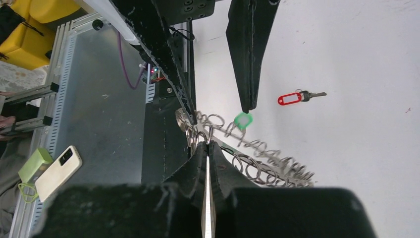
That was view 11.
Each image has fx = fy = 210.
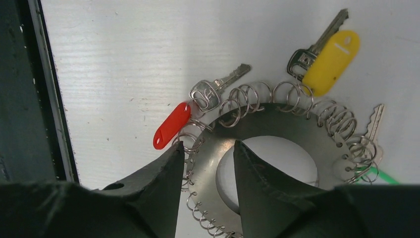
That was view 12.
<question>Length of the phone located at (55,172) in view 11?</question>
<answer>~175 mm.</answer>
